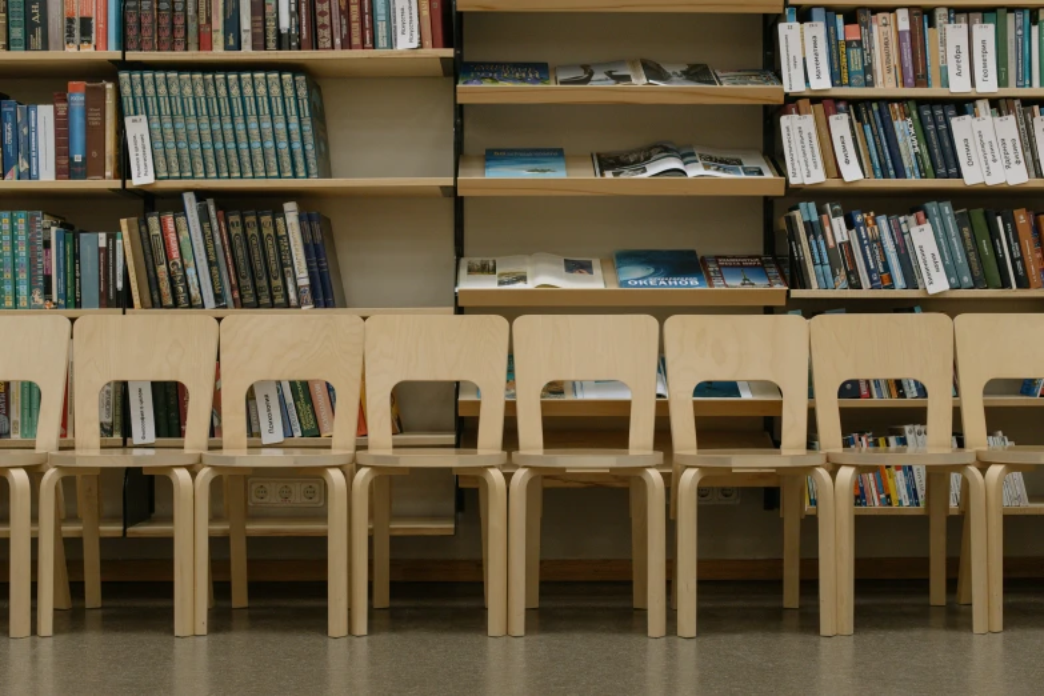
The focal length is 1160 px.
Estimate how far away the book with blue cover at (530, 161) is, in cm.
347.1
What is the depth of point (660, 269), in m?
3.490
